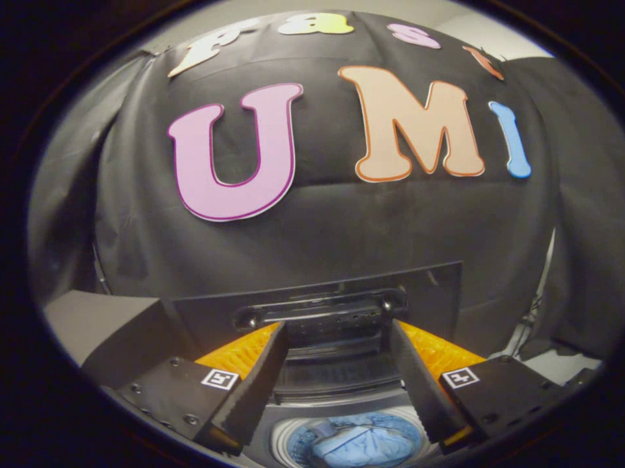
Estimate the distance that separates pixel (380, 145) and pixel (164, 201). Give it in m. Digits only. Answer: 0.463
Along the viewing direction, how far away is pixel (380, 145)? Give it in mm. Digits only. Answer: 346
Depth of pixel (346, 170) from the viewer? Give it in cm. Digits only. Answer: 36.2
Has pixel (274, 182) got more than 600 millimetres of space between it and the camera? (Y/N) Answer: N.
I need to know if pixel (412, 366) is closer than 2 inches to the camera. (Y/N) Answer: N.
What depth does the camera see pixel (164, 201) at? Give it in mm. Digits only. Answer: 383
